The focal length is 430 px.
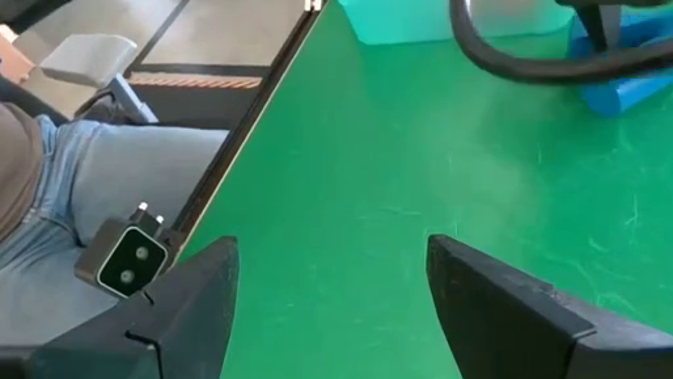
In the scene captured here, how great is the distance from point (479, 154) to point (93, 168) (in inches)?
22.64

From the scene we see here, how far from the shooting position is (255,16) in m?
1.887

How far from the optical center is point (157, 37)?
2.053 metres

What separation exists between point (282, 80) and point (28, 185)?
445 millimetres

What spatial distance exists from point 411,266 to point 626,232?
0.371 feet

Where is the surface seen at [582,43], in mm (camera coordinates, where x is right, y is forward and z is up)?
(157, 283, 93)

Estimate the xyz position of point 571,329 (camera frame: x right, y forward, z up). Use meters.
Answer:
(0.034, 0.065, -0.020)

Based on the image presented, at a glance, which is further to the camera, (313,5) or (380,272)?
(313,5)

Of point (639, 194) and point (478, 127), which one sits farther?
point (478, 127)

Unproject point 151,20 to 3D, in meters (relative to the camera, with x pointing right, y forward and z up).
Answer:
(-0.978, 2.167, 0.892)

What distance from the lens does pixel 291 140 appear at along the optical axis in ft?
1.128

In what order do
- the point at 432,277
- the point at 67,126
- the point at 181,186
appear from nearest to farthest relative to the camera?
1. the point at 432,277
2. the point at 181,186
3. the point at 67,126

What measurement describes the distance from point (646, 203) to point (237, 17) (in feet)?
6.441

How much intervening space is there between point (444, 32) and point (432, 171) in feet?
0.429

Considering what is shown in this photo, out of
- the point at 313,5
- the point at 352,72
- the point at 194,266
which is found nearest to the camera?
the point at 194,266

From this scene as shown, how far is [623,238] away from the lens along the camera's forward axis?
0.773 ft

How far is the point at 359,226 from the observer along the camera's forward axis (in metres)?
0.282

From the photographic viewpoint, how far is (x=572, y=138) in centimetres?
27.7

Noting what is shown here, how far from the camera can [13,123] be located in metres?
0.583

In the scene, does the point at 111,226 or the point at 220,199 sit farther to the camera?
the point at 220,199

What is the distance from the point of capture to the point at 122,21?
2.260 metres

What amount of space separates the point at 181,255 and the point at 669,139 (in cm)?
31.9

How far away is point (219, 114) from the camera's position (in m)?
1.570
